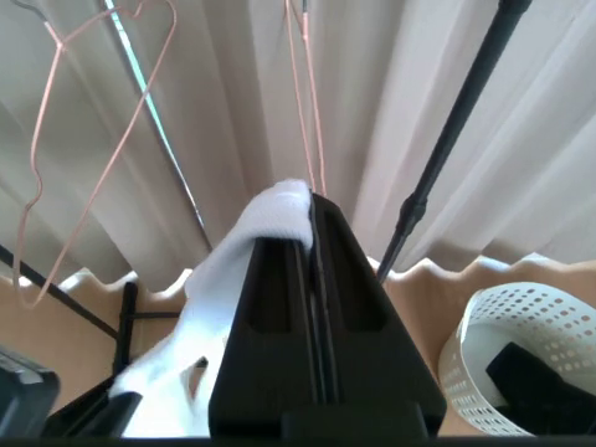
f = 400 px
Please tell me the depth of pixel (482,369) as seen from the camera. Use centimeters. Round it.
Its depth is about 131cm.
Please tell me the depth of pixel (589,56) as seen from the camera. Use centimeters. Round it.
Its depth is about 66cm.
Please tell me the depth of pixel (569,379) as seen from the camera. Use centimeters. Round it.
Its depth is about 120cm.
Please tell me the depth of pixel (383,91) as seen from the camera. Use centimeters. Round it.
Its depth is about 68cm.
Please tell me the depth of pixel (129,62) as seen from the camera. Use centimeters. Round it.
Its depth is about 59cm.
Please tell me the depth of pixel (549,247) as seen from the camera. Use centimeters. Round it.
Its depth is about 136cm.
